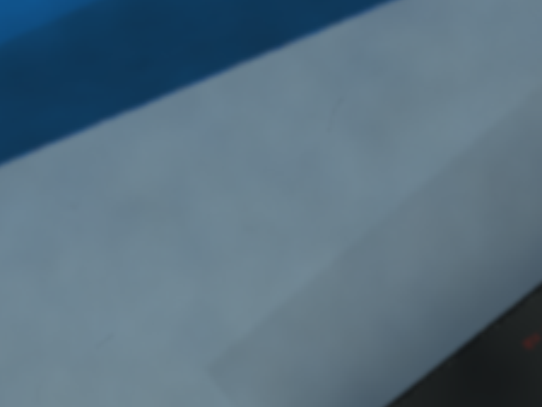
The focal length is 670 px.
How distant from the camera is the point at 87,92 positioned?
36.0cm

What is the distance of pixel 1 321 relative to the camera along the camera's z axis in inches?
10.11

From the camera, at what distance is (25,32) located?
29.1 centimetres

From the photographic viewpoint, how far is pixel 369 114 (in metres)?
0.232
